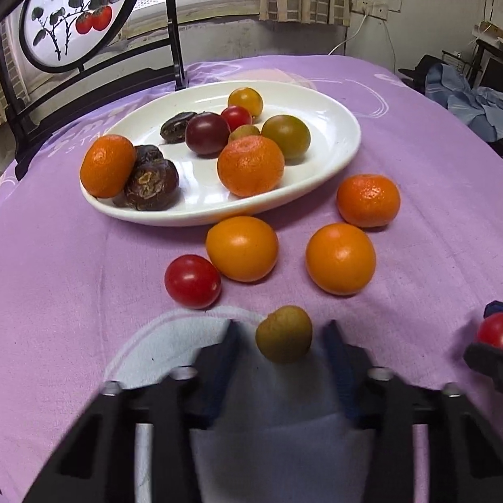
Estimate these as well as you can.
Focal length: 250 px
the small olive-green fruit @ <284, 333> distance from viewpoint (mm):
105
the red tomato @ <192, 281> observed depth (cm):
11.5
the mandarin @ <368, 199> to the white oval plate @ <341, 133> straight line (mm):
92
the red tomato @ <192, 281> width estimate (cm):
3.0
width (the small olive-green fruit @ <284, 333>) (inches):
1.1
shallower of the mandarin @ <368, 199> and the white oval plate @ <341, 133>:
mandarin
